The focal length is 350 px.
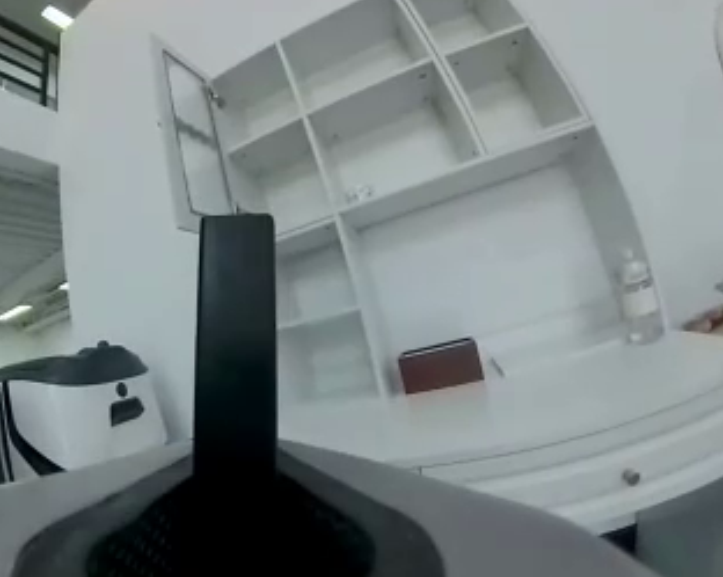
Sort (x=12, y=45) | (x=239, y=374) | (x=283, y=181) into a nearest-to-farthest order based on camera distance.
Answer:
(x=239, y=374), (x=283, y=181), (x=12, y=45)

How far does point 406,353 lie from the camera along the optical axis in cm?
101.4

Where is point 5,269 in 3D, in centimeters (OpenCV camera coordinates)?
(-436.3, -18.7, 288.6)

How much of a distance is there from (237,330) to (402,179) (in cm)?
115.3

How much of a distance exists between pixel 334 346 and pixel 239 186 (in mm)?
612

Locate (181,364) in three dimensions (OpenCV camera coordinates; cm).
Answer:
(-72.7, 33.4, 130.9)

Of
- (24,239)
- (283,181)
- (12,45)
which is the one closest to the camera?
(283,181)

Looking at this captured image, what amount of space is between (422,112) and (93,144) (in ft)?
5.83

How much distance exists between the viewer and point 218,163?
93.7 cm

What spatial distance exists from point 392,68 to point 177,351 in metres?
1.40

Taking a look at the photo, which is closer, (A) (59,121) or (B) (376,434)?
(B) (376,434)

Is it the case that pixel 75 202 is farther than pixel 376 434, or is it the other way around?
pixel 75 202

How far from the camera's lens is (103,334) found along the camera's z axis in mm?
1438

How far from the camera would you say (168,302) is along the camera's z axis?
1.34m

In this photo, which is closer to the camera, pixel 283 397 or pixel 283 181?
pixel 283 397

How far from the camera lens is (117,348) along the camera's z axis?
103.0cm

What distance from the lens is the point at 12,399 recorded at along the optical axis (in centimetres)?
72.4

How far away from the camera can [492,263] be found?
109.4cm

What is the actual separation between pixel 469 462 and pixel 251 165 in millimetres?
1075

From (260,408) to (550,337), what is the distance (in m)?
1.14

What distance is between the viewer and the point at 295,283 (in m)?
1.21

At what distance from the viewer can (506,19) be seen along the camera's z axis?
0.93 m

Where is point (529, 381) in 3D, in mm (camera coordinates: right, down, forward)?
(374, 199, 781)
